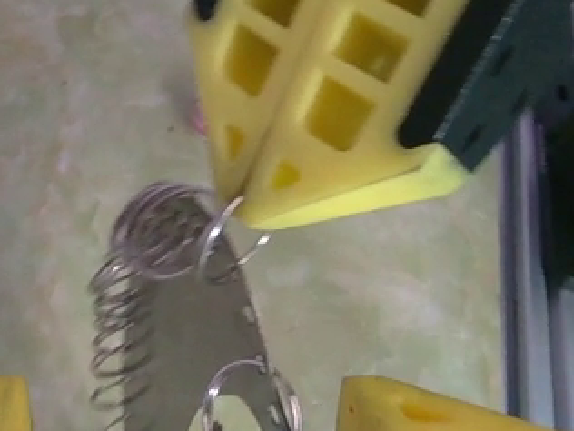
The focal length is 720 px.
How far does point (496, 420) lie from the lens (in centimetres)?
8.4

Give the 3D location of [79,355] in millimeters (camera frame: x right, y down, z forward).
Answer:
(-94, 64, 321)

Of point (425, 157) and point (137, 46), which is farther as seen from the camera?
point (137, 46)

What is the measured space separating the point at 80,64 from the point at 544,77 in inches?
13.78

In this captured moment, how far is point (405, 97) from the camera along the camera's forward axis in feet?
0.351

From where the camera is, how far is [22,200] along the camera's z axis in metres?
0.360

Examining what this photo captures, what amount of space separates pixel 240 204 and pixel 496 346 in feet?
0.954

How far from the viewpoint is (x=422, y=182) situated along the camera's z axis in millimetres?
117

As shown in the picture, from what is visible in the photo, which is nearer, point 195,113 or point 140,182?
point 140,182

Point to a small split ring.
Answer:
(251, 406)

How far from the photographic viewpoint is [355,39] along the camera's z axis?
0.371ft

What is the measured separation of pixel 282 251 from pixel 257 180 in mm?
263

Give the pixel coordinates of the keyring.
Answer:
[135,315]

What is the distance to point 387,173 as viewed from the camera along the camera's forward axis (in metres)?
0.111

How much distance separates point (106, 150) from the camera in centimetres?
39.3

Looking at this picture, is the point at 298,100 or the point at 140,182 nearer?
the point at 298,100

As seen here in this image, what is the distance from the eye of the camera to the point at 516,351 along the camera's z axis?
0.397 m

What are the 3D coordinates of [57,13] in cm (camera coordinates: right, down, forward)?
(-15.2, -13.4, 44.9)

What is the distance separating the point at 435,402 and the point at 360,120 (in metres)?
0.048
